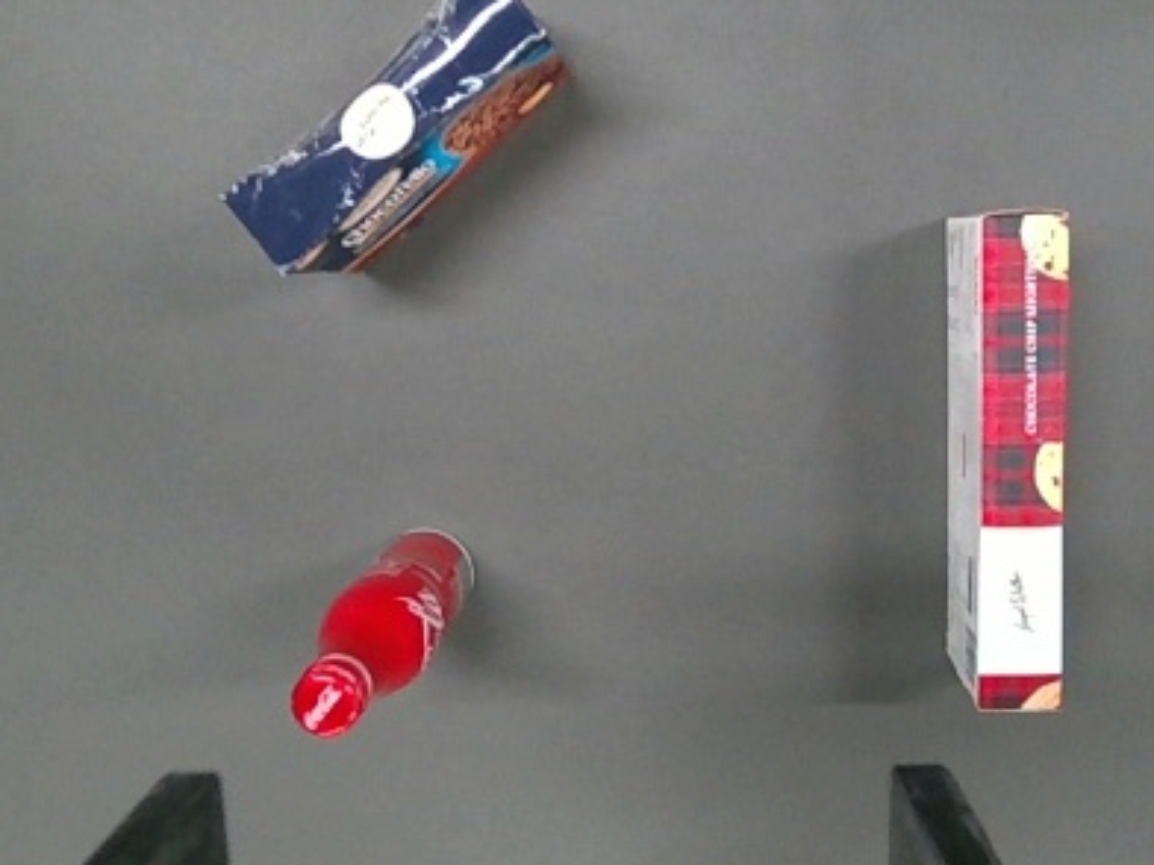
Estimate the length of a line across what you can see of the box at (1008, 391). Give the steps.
Physical size: about 22.9 cm
Edge pixels: (1007, 210), (1011, 707)
Size in the image = sqrt((1011 - 1007)^2 + (707 - 210)^2) = 497 px
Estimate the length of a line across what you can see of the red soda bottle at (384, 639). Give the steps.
Physical size: about 5.0 cm
Edge pixels: (340, 595), (417, 672)
Size in the image = sqrt((417 - 340)^2 + (672 - 595)^2) = 109 px
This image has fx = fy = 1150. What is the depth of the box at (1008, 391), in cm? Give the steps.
Depth = focal length * physical size / size in the image = 1150 * 22.9 / 497 = 53.0 cm
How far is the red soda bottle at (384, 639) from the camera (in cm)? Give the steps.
Depth = focal length * physical size / size in the image = 1150 * 5.0 / 109 = 52.8 cm
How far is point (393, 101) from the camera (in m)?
0.471
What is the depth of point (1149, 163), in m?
0.587
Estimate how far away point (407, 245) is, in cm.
60.1
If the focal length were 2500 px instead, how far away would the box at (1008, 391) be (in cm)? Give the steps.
Depth = focal length * physical size / size in the image = 2500 * 22.9 / 497 = 115.2 cm
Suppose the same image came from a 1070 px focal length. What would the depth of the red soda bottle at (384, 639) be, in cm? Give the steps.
Depth = focal length * physical size / size in the image = 1070 * 5.0 / 109 = 49.1 cm
